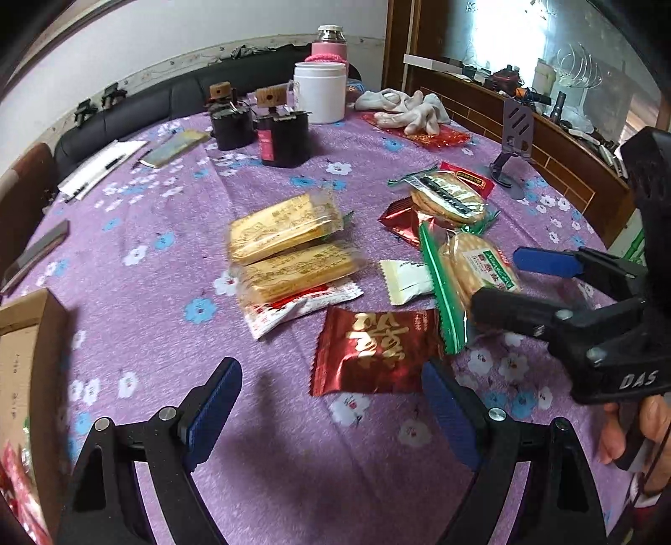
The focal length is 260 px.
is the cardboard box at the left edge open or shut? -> the cardboard box is open.
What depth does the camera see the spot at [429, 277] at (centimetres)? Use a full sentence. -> The depth of the spot at [429, 277] is 15.5 cm.
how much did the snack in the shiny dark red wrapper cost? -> can't tell from the photo
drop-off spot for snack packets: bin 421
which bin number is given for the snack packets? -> the snack packets go in bin 421.
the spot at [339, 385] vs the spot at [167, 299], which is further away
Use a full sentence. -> Between the spot at [167, 299] and the spot at [339, 385], the one that lies farther from the camera is the spot at [167, 299].
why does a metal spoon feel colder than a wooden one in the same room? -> metal conducts heat away from your hand faster than wood does.
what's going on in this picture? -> black gripper jaws are reaching over a table with a purple flowery cloth, where wrapped snacks sit in the middle and jars, gloves and other bits lie around them.
